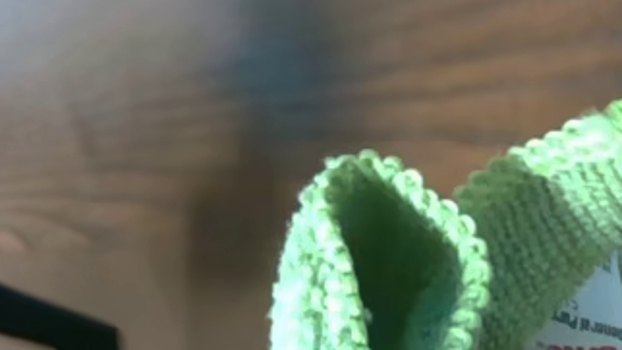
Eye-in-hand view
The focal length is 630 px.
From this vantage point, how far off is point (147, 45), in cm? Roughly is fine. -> Depth: 34 cm.
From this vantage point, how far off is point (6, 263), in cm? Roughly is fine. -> Depth: 39 cm.
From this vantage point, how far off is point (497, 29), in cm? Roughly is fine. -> Depth: 19 cm.
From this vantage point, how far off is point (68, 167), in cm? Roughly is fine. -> Depth: 37 cm.
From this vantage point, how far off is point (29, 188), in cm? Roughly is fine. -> Depth: 40 cm.
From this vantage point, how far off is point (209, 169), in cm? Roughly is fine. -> Depth: 27 cm.
